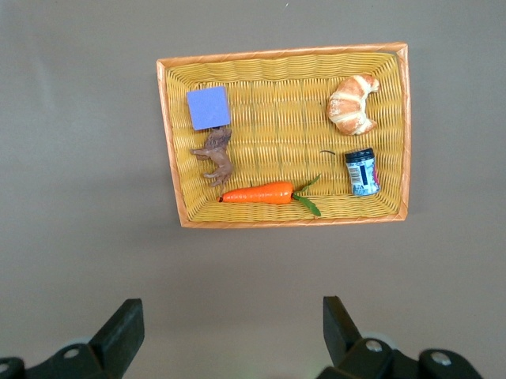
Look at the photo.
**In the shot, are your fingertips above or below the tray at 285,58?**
below

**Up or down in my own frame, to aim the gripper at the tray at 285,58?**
up

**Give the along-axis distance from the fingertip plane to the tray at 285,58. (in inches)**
13.5 in

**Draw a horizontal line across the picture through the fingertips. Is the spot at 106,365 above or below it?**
below

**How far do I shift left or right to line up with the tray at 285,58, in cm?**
6.1 cm to the right

